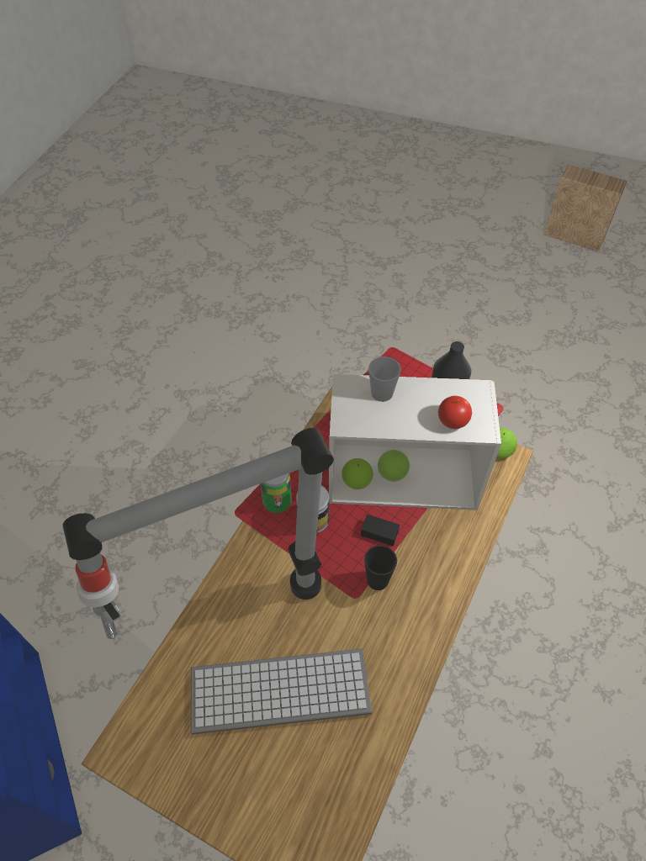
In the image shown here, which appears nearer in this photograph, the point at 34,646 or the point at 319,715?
the point at 319,715

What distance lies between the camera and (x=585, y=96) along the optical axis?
3.677 meters

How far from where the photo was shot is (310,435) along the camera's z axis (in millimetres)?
1160

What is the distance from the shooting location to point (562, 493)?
260.8 cm

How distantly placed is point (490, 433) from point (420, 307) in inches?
70.07

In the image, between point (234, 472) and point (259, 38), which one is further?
point (259, 38)

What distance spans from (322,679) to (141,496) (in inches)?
53.46

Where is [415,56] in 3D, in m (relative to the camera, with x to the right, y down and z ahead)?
(0.495, -2.007, 3.818)

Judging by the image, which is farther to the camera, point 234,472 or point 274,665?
point 274,665

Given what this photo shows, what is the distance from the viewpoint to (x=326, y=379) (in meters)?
2.931

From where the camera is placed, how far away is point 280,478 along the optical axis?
1.598 metres

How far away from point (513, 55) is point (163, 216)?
1969 mm

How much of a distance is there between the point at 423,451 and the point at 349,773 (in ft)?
2.514

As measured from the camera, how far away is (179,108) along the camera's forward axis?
414.6cm

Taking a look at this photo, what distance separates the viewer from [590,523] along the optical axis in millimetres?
2537

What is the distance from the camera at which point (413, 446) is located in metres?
1.792

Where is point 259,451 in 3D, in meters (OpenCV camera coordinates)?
(-0.243, 0.079, 2.721)
